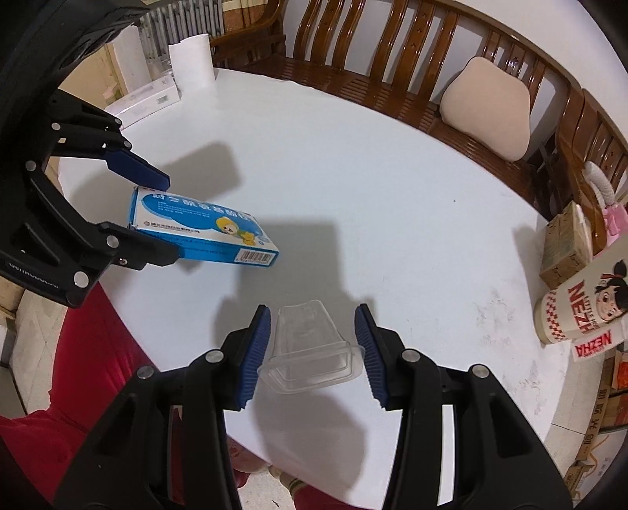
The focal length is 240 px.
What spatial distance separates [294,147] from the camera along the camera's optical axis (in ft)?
0.981

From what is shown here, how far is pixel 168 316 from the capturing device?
0.627ft

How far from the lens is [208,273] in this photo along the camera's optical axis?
0.213m

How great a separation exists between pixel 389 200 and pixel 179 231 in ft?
0.720

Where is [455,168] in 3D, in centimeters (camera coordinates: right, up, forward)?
(21.4, 12.7, 30.6)

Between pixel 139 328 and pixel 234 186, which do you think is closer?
pixel 139 328

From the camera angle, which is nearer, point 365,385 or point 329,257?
point 365,385

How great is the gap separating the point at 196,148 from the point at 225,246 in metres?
0.235

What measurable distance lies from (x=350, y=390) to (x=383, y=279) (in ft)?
0.341

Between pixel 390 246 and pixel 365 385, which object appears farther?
pixel 390 246

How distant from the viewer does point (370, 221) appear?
248 millimetres

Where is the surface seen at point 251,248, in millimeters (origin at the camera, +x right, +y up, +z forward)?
(-44, 2, 165)

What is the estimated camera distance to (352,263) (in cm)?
22.4

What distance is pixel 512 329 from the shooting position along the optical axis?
192mm

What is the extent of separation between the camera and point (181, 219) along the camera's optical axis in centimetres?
13.6

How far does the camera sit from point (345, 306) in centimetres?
20.4

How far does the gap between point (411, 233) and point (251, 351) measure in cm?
21.1

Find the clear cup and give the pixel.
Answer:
(310, 349)
